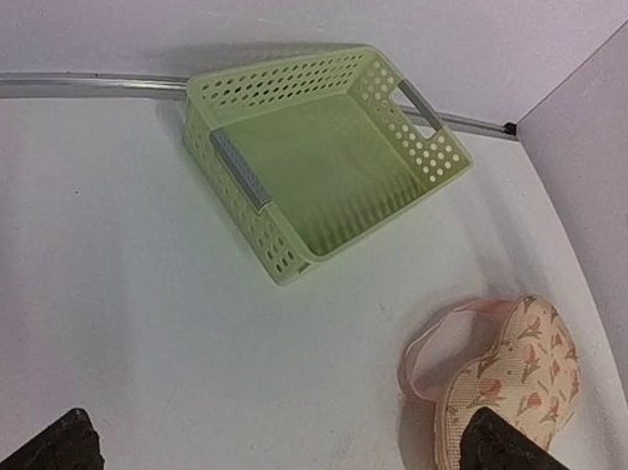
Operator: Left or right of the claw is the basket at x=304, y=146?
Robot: right
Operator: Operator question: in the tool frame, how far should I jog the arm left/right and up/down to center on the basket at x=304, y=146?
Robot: 1.0 in right / 1.9 in down
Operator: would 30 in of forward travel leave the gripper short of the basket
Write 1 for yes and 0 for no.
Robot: 0
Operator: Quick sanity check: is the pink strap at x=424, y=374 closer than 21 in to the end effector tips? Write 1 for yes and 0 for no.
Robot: 1
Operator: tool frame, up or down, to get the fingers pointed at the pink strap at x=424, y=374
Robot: down
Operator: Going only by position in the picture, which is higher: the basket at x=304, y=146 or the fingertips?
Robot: the basket at x=304, y=146
